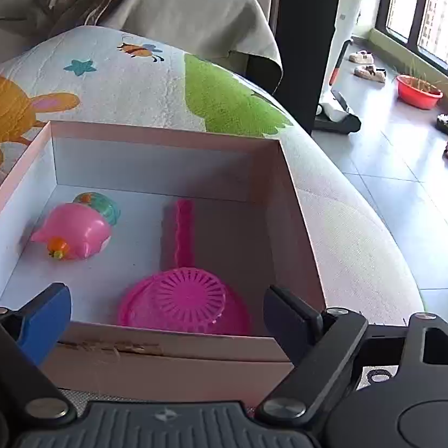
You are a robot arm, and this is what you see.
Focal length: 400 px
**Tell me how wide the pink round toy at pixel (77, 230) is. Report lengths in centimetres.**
4.6

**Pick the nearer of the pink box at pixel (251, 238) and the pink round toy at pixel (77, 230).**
pink round toy

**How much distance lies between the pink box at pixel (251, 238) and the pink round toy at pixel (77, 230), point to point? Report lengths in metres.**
0.139

